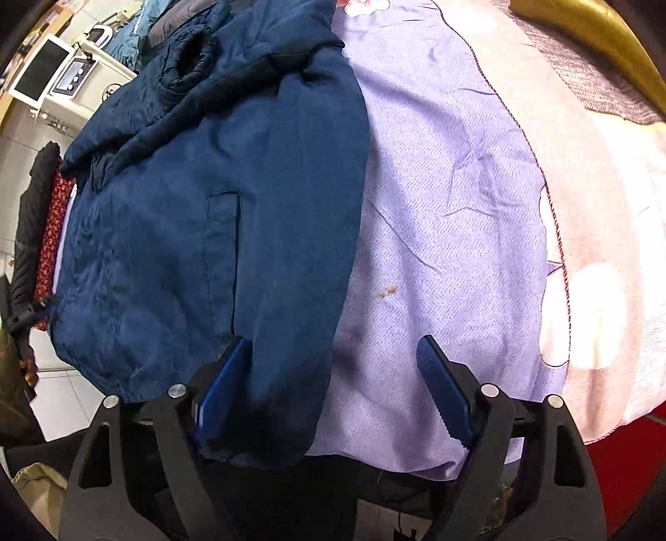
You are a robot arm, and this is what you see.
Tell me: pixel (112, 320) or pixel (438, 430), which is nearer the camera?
Pixel (438, 430) is closer.
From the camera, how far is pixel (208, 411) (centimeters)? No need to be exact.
Roughly 7 centimetres from the viewpoint.
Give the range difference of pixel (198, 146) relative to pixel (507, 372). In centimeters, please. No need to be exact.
I'd say 8 centimetres.
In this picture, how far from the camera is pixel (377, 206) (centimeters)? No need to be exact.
It's roughly 16 centimetres from the lens.
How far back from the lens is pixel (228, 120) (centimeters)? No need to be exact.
It's roughly 19 centimetres from the lens.
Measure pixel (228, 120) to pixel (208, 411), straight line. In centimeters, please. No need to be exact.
~23 centimetres
